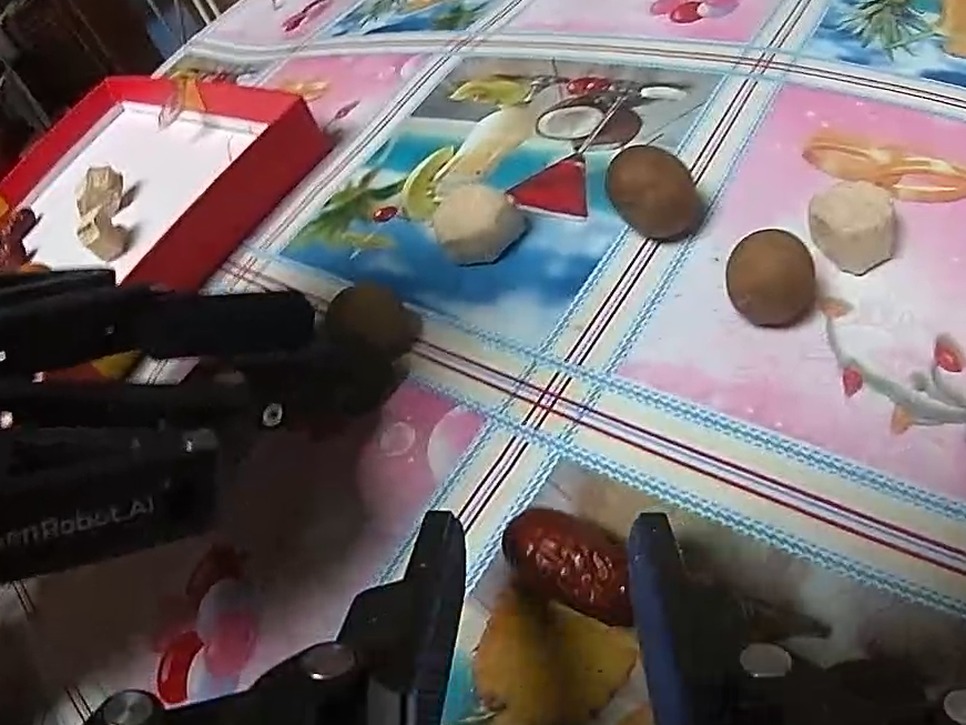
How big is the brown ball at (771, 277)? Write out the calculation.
Real span ≈ 2.2 cm
Endpoints: (771, 229), (771, 326)
Span in pixels = 326 − 229 = 97 px
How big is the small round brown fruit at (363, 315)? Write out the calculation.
Real span ≈ 2.6 cm
Endpoints: (329, 304), (418, 334)
Span in pixels = √((418 − 329)² + (334 − 304)²) = 94 px
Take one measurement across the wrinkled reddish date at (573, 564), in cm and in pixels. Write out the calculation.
Real span ≈ 1.7 cm
Endpoints: (557, 600), (593, 524)
Span in pixels = √((593 − 557)² + (600 − 524)²) = 84 px
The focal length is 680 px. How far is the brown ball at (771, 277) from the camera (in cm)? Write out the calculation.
Distance = focal length × real span / span in pixels = 680 × 2.2 / 97 = 15.4 cm
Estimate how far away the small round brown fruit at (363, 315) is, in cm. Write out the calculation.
Distance = focal length × real span / span in pixels = 680 × 2.6 / 94 = 18.8 cm
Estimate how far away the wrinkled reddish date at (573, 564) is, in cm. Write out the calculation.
Distance = focal length × real span / span in pixels = 680 × 1.7 / 84 = 13.8 cm
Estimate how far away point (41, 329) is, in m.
0.14
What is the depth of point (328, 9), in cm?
39.2
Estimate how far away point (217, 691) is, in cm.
13.7
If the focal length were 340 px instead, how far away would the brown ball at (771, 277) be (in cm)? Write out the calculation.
Distance = focal length × real span / span in pixels = 340 × 2.2 / 97 = 7.7 cm
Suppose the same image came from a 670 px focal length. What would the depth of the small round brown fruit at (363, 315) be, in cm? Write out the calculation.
Distance = focal length × real span / span in pixels = 670 × 2.6 / 94 = 18.5 cm
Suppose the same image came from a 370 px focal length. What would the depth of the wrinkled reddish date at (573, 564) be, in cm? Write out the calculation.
Distance = focal length × real span / span in pixels = 370 × 1.7 / 84 = 7.5 cm
